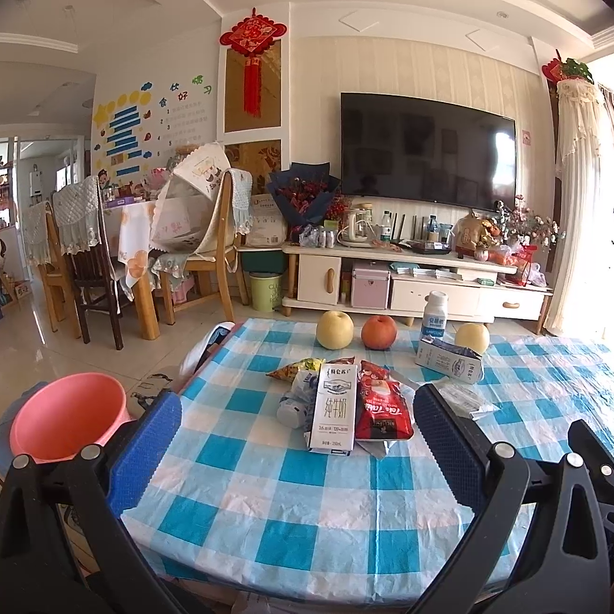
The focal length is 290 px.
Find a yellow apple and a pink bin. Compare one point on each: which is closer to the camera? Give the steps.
Yellow apple: at (336, 325), depth ≈ 57.8 cm
Pink bin: at (79, 410), depth ≈ 39.3 cm
Compare the depths: 39.3 < 57.8
Answer: pink bin
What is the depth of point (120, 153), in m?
1.973
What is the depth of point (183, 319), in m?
1.797
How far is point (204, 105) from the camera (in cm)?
170.7
